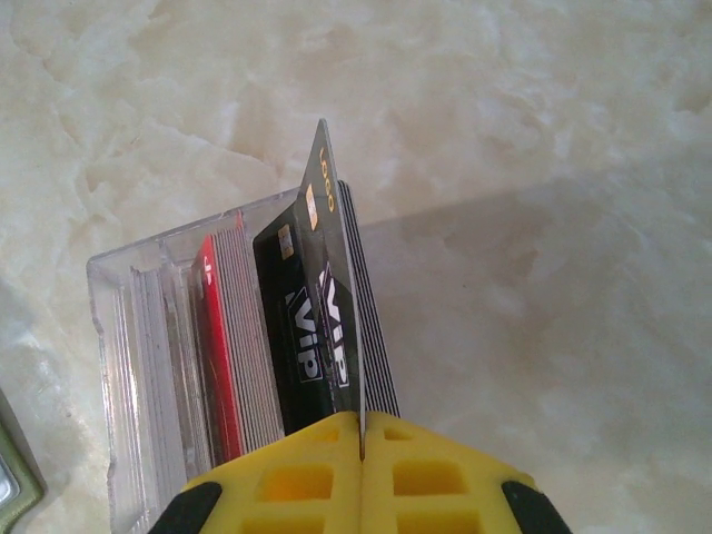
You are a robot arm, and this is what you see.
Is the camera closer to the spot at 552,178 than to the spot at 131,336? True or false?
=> False
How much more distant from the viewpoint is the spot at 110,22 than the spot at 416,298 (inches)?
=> 1.8
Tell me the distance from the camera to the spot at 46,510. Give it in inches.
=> 7.6
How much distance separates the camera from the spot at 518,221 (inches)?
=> 7.7
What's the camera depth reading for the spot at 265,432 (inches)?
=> 4.9
